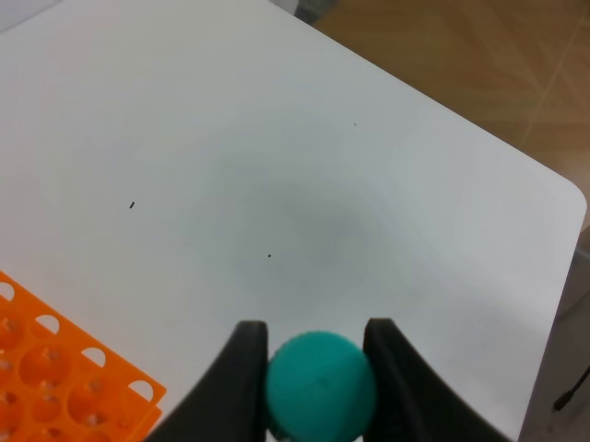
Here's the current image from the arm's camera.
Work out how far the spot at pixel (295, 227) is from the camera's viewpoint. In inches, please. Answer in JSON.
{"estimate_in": 17.9}

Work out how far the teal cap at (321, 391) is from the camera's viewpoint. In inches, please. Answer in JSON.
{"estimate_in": 3.7}

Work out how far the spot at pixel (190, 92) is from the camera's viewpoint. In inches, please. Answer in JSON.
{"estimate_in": 20.5}

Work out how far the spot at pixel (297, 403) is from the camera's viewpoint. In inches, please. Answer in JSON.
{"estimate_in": 3.6}

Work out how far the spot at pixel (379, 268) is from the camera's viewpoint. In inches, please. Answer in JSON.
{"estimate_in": 17.5}

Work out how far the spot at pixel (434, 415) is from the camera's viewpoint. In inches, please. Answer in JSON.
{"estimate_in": 2.9}

